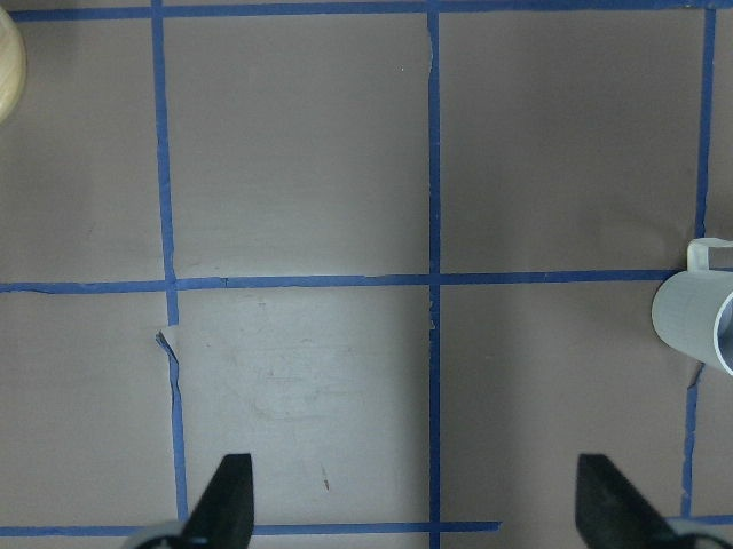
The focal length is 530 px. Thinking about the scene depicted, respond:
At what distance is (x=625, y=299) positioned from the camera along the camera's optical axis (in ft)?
1.594

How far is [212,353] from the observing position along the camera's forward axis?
490mm

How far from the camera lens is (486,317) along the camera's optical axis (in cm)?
48.7

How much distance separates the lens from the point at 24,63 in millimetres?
454

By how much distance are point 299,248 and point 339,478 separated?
0.724ft

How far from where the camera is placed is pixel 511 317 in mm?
487

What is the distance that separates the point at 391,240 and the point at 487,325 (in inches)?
4.64

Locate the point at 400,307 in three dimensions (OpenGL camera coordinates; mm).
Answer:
(28, -28, -486)

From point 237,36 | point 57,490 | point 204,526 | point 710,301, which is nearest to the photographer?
point 204,526

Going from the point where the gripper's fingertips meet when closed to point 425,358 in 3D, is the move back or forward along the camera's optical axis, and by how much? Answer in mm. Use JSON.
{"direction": "forward", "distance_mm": 331}

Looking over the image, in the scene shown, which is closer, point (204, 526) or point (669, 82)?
point (204, 526)

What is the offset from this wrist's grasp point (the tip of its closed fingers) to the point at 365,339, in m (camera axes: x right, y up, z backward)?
(-0.016, 0.000, -0.329)

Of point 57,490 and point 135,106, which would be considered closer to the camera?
point 135,106

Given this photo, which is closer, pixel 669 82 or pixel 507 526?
pixel 669 82

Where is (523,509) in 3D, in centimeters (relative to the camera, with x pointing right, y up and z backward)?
(14.7, -22.2, -50.6)

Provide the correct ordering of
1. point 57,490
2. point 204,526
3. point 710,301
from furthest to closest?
point 57,490 → point 710,301 → point 204,526

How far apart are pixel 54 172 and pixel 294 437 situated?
0.324 m

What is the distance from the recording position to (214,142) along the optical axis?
47.0 centimetres

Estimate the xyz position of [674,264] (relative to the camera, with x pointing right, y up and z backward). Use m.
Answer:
(0.277, 0.011, -0.483)

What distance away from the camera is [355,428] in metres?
0.498

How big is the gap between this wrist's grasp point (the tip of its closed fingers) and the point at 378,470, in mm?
364

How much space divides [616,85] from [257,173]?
0.326 meters

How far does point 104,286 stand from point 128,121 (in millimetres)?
149

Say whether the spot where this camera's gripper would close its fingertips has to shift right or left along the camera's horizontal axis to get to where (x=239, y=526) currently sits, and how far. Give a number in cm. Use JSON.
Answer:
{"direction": "left", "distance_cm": 4.4}

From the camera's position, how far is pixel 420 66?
0.464 m

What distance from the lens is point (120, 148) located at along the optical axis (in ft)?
1.543

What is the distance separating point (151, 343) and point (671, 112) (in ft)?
1.679
